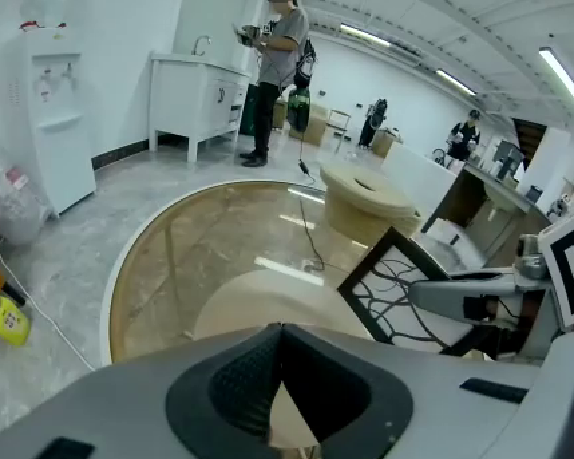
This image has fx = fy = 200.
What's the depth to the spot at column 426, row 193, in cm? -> 245.2 cm.
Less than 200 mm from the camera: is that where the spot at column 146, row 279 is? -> No.
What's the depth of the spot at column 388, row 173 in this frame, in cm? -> 334.0 cm.
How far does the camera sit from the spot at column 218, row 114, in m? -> 1.611 m.
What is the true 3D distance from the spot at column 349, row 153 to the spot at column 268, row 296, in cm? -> 402.2 cm.
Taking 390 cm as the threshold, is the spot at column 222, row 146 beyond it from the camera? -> No.
